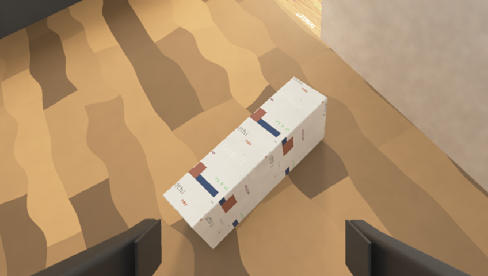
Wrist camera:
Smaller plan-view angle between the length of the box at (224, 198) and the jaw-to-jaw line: 45°
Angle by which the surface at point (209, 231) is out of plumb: 0°
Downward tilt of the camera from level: 58°
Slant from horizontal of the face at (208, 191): 0°
